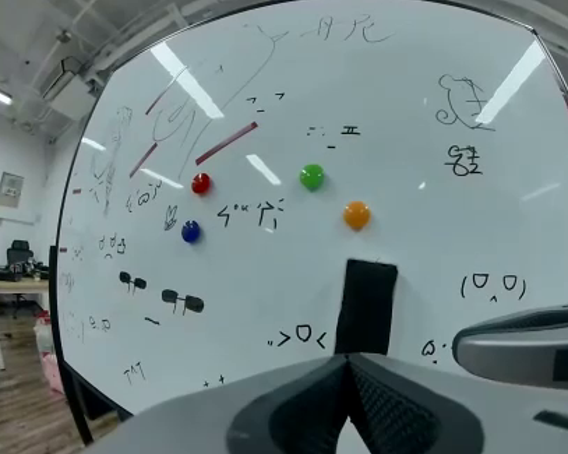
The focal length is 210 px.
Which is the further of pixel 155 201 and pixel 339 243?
pixel 155 201

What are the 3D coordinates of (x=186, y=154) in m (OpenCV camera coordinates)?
(-0.158, -0.116, 0.336)

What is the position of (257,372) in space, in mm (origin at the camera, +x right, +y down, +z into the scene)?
(-42, 178, 233)

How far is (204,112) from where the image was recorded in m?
0.344

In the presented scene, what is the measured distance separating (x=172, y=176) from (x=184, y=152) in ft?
0.137

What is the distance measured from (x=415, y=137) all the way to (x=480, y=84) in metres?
0.167

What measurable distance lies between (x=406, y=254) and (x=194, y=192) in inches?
11.34

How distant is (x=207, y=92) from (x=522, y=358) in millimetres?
502

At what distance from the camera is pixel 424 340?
0.174 m

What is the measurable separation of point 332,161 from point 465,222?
0.575ft

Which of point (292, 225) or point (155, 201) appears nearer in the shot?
point (292, 225)

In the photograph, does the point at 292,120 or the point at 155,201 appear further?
the point at 155,201

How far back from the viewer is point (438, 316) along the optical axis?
174mm

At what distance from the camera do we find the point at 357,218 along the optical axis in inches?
8.52

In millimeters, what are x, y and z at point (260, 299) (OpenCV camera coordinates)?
(-31, 86, 248)

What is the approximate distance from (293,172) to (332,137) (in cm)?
6.7

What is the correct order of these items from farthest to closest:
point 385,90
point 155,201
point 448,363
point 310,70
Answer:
point 155,201 → point 310,70 → point 385,90 → point 448,363

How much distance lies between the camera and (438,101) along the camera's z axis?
0.219m

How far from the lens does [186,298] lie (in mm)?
287

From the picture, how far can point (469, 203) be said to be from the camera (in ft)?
0.605

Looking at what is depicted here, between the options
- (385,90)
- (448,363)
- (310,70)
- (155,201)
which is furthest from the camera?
(155,201)

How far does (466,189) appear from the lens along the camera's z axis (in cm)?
18.8

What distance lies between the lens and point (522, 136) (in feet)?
0.551
